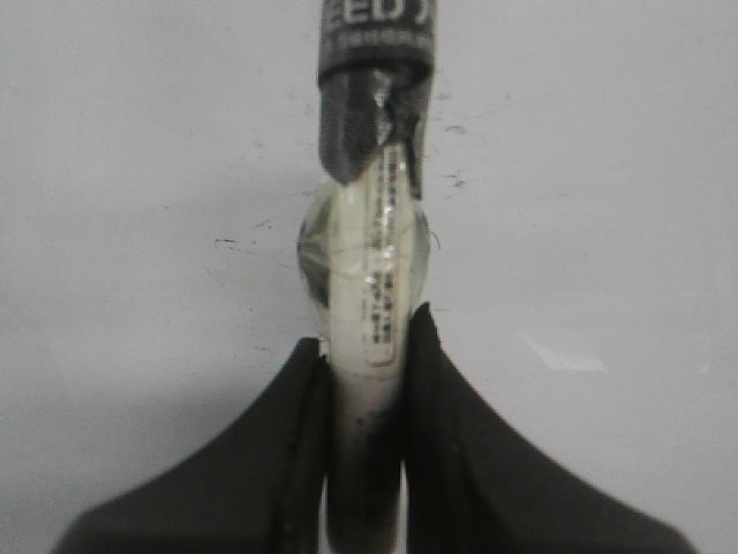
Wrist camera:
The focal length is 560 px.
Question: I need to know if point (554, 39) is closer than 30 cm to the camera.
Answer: yes

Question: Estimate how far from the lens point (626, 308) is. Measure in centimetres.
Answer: About 20.3 cm.

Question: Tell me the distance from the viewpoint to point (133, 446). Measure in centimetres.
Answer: 24.2 cm or so.

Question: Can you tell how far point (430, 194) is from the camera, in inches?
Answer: 7.6 in from the camera.

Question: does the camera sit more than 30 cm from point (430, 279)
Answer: no

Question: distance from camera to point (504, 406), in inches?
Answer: Estimated at 8.7 in.

